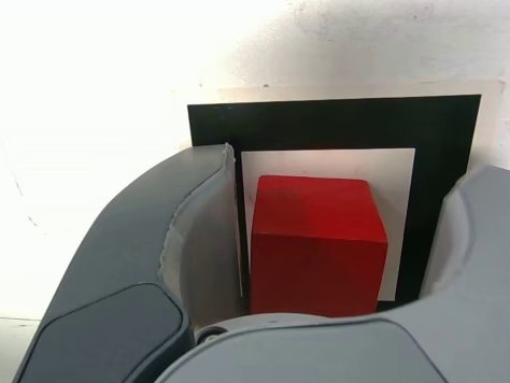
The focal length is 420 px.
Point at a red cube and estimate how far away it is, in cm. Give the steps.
Position in the image: (319, 245)
Edges: (252, 244), (386, 249)
Apparent size = √((386 - 252)² + (249 - 244)²) = 134 px
Physical size ≈ 3.9 cm
Depth = focal length · physical size / apparent size = 420 · 3.9 / 134 = 12.2 cm
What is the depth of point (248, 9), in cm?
13.3
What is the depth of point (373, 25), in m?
0.13
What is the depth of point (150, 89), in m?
0.15
